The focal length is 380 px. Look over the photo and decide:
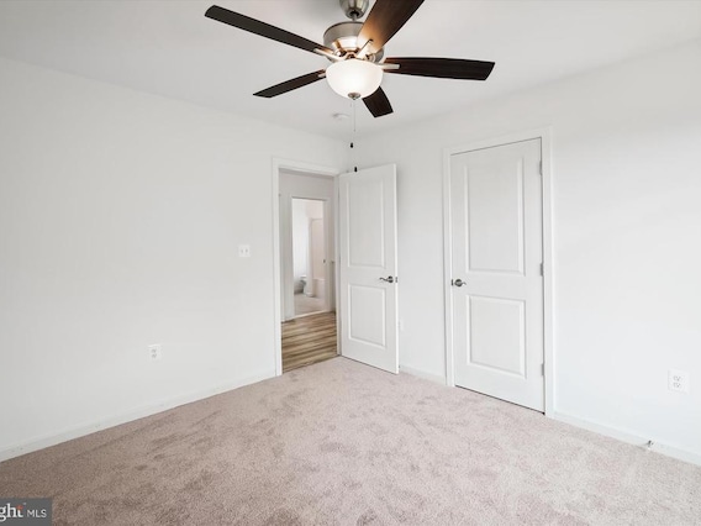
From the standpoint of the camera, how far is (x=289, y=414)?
9.36 ft

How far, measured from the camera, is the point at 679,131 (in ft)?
7.04

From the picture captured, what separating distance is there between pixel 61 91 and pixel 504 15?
108 inches

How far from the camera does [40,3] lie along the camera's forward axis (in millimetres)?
1806

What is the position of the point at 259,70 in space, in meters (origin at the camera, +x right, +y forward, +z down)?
(-0.59, 2.48, -1.25)

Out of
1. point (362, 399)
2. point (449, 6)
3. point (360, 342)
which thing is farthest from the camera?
point (360, 342)

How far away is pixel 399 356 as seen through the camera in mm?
3747

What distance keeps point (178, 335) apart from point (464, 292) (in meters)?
2.38

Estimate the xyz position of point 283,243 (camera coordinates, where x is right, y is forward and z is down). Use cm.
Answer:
(-110, 629, -32)

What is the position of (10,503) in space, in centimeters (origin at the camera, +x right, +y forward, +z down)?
(-172, 197, 122)

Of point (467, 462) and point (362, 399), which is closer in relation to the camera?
point (467, 462)

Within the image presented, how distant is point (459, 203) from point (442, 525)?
2.33m

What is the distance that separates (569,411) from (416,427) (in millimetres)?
1099

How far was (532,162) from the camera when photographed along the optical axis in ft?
9.01

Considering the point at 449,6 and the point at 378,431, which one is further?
the point at 378,431

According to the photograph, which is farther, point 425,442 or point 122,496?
point 425,442

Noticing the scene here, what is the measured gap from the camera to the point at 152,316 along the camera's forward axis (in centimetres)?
293

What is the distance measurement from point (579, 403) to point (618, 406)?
0.24 m

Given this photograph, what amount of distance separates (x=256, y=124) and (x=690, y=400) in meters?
3.76

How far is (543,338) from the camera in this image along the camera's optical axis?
2.74m

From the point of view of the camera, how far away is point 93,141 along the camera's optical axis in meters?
2.66

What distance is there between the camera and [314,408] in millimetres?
2948

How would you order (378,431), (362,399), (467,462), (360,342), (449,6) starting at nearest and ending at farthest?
(449,6), (467,462), (378,431), (362,399), (360,342)
